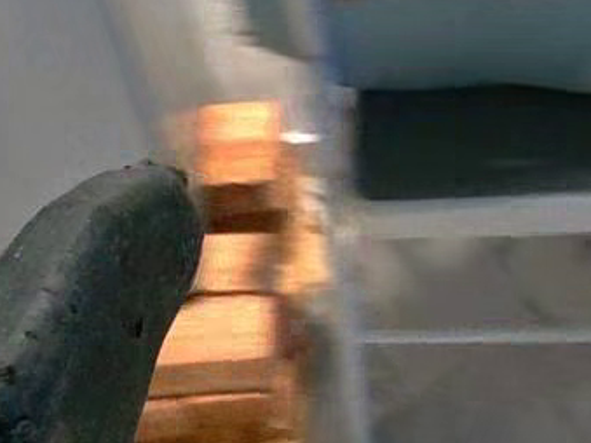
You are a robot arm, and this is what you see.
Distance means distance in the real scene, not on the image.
The straight-line distance between the spot at (342, 252) and the spot at (562, 367) is 396mm.
From the spot at (319, 168) to the spot at (60, 297) it is 591mm.
Relative to the camera, the spot at (562, 367) sits at a depth of 900mm.
Relative to the camera, the spot at (344, 203) sits at a depth of 630mm.
As far as I can tell, the spot at (319, 168) is 653mm from the camera.
The spot at (344, 203) lies at a distance from the spot at (6, 283) of about 567mm.
